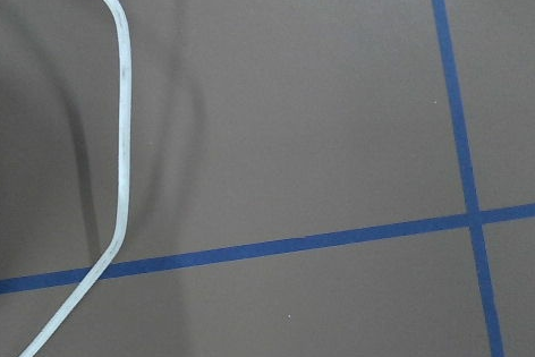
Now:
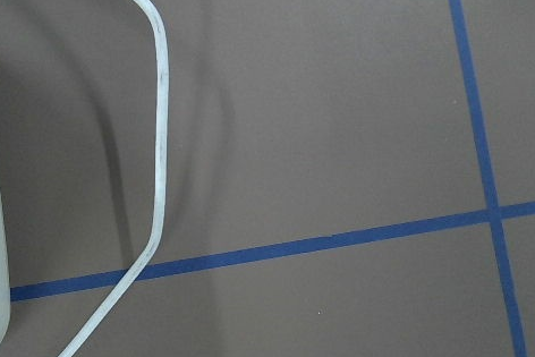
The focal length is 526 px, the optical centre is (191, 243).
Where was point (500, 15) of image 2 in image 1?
[485, 13]
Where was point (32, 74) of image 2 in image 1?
[2, 68]
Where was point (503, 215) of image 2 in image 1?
[484, 220]
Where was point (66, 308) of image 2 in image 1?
[31, 305]
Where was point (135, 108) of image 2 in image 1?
[105, 104]
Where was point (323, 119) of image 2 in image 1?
[298, 118]
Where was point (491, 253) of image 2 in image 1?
[470, 258]
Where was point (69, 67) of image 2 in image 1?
[40, 62]
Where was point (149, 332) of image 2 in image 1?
[114, 331]
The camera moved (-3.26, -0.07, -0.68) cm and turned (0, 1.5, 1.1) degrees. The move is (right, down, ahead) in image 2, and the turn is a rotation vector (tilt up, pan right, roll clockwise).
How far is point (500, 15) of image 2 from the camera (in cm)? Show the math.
Same point in image 1: (485, 13)
Lens distortion: small
Without the rotation = (485, 13) rotated by (0, -1.5, -1.1) degrees = (463, 11)
Shift in x = 463 - 500 = -37 px
Pixels from centre = 463 - 191 = 272 px
Depth = (focal length × move right - pixels from centre × move ahead) / shift = (526 × (-3.26) - 272 × (-0.68)) / (-37) = (-1714.76 - (-184.96)) / (-37) = -1529.8 / (-37) = 41.3 cm
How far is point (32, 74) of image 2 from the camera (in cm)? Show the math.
Same point in image 1: (2, 68)
Lens distortion: small
Without the rotation = (2, 68) rotated by (0, -1.5, -1.1) degrees = (-17, 70)
Shift in x = -17 - 32 = -49 px
Pixels from centre = -17 - 191 = -208 px
Depth = (focal length × move right - pixels from centre × move ahead) / shift = (526 × (-3.26) - (-208) × (-0.68)) / (-49) = (-1714.76 - 141.44) / (-49) = -1856.2 / (-49) = 37.9 cm
